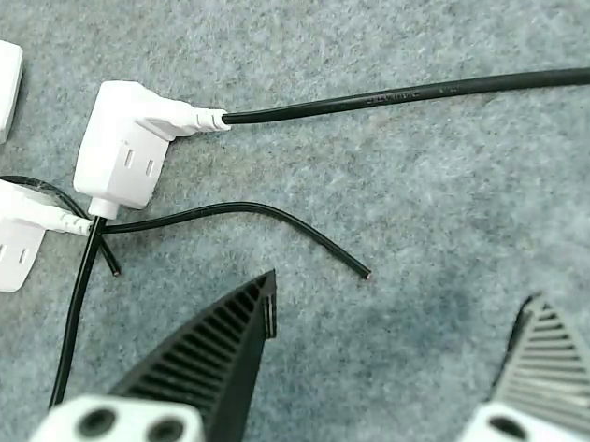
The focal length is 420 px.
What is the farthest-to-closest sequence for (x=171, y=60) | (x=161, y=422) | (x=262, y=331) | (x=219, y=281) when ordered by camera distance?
(x=171, y=60)
(x=219, y=281)
(x=262, y=331)
(x=161, y=422)

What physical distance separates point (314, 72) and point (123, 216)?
0.347 feet

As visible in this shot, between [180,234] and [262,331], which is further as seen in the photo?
[180,234]

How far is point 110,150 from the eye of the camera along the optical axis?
0.165 meters

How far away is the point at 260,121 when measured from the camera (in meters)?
0.175

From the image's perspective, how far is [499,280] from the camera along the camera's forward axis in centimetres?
13.5

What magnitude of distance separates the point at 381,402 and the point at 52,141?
0.201 m

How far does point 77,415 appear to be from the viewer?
7.1 centimetres

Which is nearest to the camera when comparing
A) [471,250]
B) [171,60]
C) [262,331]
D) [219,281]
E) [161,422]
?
[161,422]

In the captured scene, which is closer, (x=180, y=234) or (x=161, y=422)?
(x=161, y=422)

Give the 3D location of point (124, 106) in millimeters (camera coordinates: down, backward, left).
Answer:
(-45, -167, 67)

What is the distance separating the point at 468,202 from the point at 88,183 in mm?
142

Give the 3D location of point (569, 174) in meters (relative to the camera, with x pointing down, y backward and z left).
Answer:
(-0.015, -0.135, -0.087)

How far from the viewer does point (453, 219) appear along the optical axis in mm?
143

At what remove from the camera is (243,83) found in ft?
0.610

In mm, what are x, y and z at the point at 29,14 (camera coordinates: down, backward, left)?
(-125, -254, 160)

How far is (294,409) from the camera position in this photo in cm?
14.7

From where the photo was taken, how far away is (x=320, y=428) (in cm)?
14.3

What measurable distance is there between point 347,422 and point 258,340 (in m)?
0.055

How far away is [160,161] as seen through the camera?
0.613 feet

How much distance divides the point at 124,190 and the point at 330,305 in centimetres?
9.5

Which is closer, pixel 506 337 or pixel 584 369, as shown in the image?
pixel 584 369

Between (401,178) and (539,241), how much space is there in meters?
0.048
